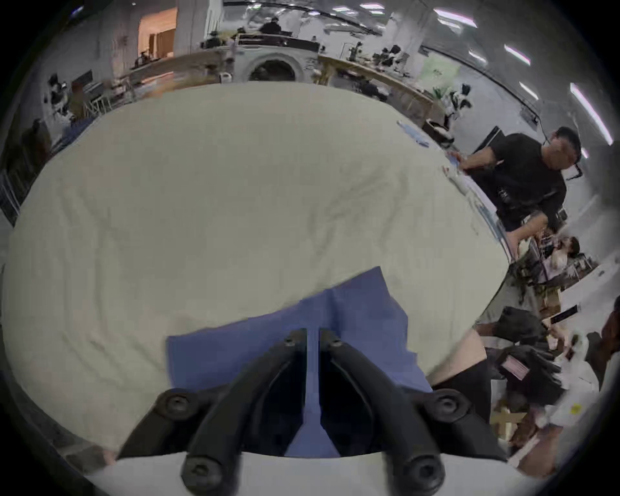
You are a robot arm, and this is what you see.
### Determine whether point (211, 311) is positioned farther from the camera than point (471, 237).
no

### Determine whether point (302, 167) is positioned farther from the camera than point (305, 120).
no

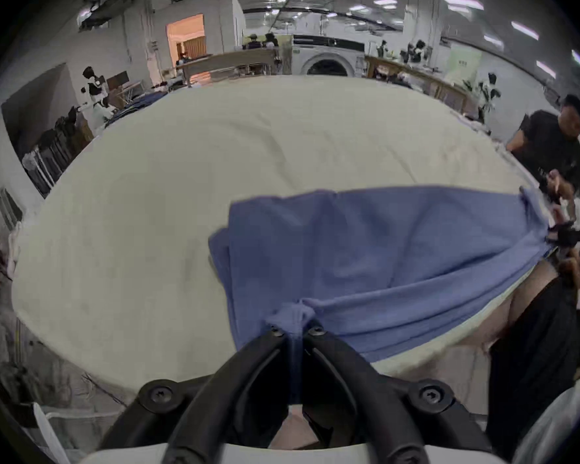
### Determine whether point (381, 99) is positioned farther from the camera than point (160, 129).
yes

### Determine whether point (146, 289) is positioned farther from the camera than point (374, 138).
no

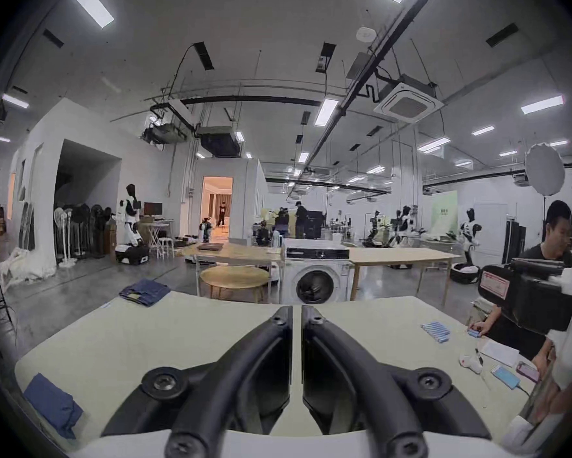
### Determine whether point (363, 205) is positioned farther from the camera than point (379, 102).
yes

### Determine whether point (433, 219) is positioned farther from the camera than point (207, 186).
no

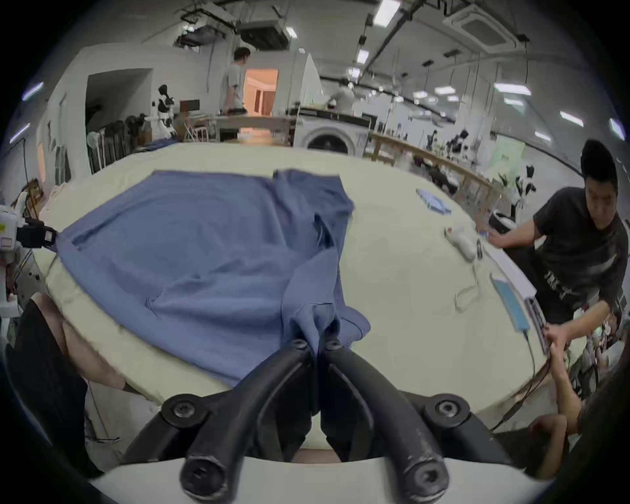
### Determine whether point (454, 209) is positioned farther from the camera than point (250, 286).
yes

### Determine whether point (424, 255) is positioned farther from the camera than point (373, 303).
yes

